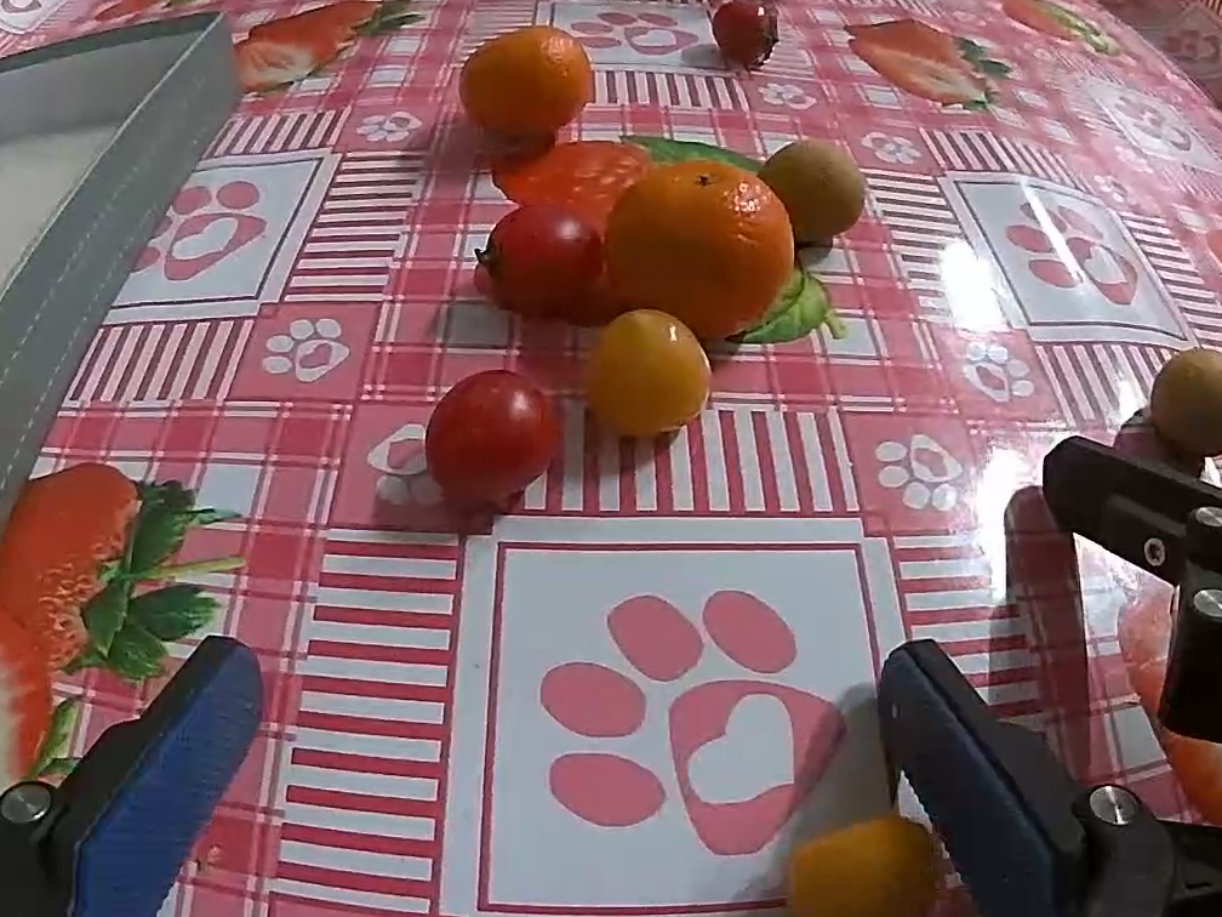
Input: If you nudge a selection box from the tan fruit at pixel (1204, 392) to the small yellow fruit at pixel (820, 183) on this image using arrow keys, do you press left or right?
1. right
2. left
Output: 2
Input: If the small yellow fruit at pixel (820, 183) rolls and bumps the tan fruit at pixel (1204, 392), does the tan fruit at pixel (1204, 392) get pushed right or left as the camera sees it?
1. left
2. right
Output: 2
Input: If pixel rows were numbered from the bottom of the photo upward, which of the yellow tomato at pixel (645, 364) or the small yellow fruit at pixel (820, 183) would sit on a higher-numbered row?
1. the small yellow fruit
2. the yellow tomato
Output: 1
